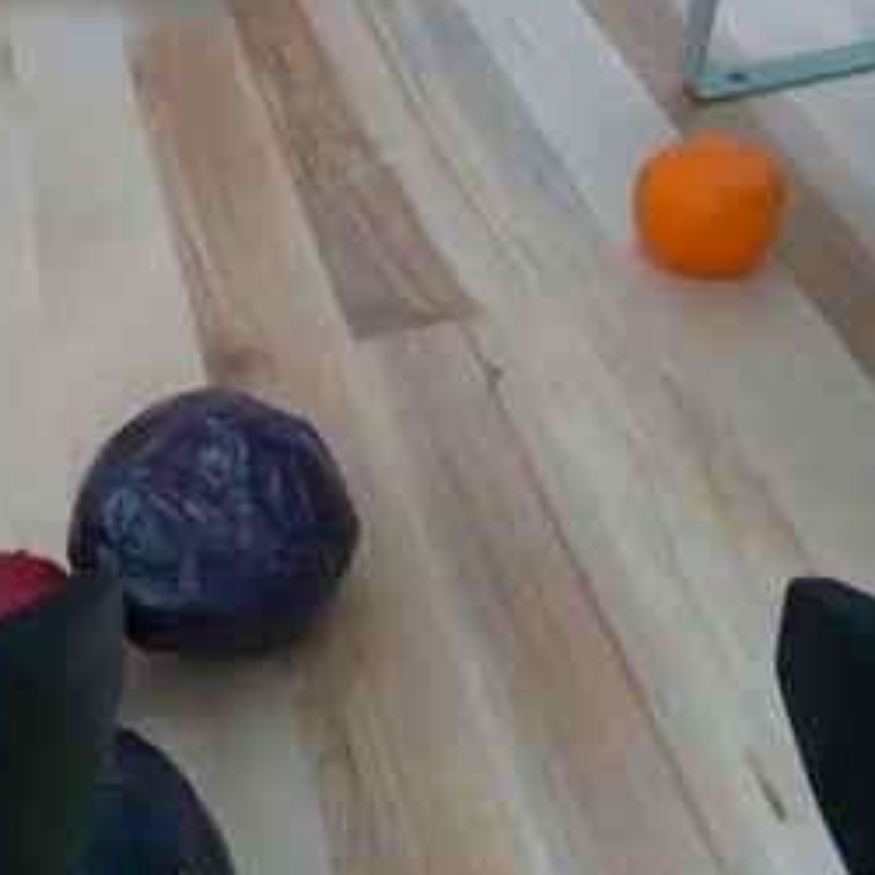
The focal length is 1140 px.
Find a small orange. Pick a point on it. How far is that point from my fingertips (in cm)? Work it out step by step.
Where the fingertips would meet: pixel (459, 623), depth: about 10.9 cm
Small orange: pixel (708, 183), depth: about 32.5 cm
Ahead = object depth - fingertip depth = 32.5 - 10.9 = 21.6 cm
Right of the fingertips: about 9.2 cm
Down from the fingertips: about -8.9 cm
Distance = sqrt(ahead^2 + right^2 + down^2) = sqrt(21.6^2 + 9.2^2 + (-8.9)^2) = 25.1 cm
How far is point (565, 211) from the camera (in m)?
0.363
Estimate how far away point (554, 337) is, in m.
0.328
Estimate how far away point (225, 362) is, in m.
0.331
